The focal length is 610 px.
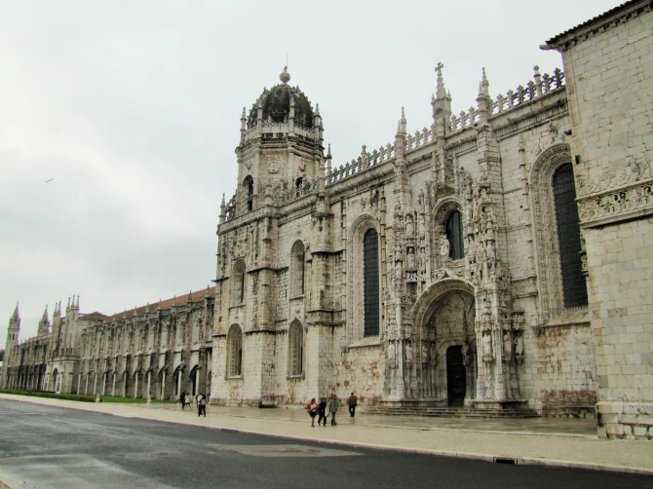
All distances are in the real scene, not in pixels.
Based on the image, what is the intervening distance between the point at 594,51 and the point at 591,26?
0.78 m

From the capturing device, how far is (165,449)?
14560 millimetres

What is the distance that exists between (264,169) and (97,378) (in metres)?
48.8

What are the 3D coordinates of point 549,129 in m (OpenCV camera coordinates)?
(9.36, -4.86, 25.60)

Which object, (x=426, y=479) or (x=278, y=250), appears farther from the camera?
(x=278, y=250)

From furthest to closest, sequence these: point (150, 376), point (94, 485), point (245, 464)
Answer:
point (150, 376), point (245, 464), point (94, 485)

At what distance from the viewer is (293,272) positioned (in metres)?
38.5

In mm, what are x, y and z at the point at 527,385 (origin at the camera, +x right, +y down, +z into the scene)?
(8110, 5676, 24667)

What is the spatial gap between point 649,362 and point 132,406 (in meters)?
35.6

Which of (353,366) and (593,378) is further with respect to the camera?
(353,366)

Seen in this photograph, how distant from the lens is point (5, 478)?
359 inches

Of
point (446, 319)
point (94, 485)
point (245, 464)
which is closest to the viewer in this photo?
point (94, 485)

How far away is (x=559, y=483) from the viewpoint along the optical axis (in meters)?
9.90

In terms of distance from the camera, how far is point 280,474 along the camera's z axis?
1057 cm

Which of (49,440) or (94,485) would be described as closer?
(94,485)

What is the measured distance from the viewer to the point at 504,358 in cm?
2479

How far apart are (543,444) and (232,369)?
29.8 meters

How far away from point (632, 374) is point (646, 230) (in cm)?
376

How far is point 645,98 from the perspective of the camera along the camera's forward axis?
16.9 meters

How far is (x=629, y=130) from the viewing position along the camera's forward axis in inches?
673

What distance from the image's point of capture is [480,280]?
84.9 ft

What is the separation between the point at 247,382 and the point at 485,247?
779 inches

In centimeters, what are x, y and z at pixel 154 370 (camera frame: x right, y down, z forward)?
(-1836, 1347, 6445)
